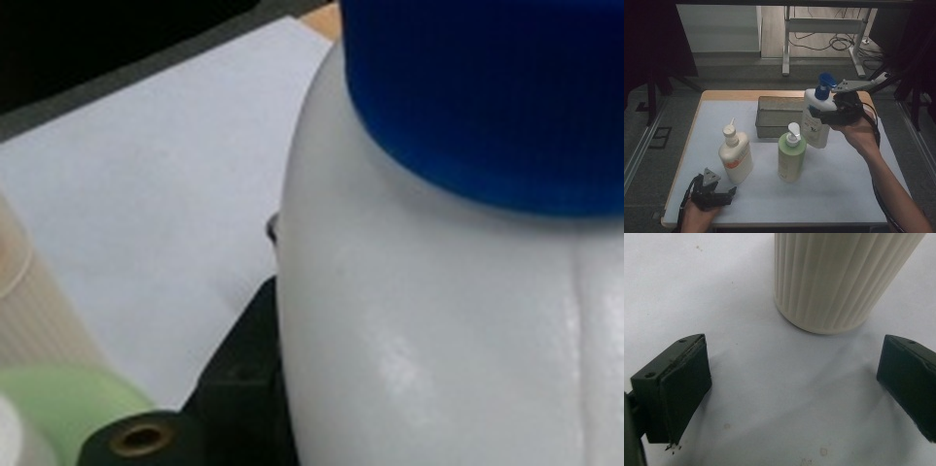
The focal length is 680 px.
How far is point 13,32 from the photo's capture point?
1.46 metres

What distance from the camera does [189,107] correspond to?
0.55 m

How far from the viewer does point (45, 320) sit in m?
0.31

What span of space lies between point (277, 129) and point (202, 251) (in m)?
0.12

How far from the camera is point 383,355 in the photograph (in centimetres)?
6.4

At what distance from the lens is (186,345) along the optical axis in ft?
1.32

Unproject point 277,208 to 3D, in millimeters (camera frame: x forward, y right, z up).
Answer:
(469, -21, 16)

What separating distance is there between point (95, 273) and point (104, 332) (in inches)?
1.84

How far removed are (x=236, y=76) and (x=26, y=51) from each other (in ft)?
3.50

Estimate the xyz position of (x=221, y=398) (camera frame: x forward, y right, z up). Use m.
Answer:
(0.076, -0.010, -0.018)

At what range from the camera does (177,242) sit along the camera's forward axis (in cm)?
45.7

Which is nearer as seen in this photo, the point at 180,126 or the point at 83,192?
the point at 83,192

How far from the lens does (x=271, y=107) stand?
54.2 centimetres

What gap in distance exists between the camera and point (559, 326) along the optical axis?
0.06 metres

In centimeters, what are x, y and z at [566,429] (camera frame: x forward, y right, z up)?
(5.6, 2.2, -1.7)

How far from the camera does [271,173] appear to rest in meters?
0.49

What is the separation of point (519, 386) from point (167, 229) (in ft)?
1.38

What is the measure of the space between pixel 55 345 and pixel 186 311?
0.347ft
